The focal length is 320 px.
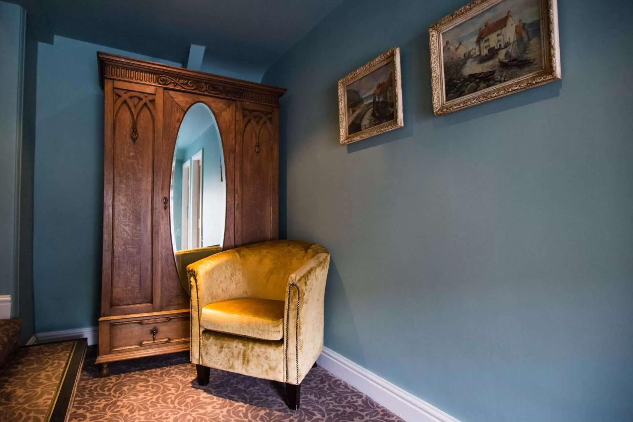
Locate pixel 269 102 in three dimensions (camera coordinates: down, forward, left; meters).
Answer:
(-0.94, 2.73, 0.41)

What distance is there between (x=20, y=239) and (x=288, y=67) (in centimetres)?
253

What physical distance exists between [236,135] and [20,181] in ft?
5.03

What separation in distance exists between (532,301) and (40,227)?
11.0 ft

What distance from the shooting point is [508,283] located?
1.35 m

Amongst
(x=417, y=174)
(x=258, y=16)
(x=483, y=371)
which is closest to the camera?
(x=483, y=371)

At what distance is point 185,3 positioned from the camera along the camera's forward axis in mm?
2220

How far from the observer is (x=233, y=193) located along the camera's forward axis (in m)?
2.54

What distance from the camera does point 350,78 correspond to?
2.12 metres

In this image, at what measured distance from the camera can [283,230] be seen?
294cm

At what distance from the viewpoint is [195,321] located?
6.38ft

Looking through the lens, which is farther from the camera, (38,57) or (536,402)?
(38,57)

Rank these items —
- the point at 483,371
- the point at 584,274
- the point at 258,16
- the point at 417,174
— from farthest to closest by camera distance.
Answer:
1. the point at 258,16
2. the point at 417,174
3. the point at 483,371
4. the point at 584,274

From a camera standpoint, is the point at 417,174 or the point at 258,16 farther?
the point at 258,16

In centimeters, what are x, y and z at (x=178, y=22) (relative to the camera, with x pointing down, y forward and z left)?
(-147, 244, 108)

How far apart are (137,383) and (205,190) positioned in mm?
1408

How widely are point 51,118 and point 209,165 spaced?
1.44 m

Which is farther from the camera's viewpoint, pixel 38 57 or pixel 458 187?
pixel 38 57

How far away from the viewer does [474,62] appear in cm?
145

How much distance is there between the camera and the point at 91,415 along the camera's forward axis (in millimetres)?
1601

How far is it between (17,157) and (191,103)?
3.95 feet

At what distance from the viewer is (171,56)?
9.72 feet

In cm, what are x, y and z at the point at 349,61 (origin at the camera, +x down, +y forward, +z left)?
(-103, 222, -22)
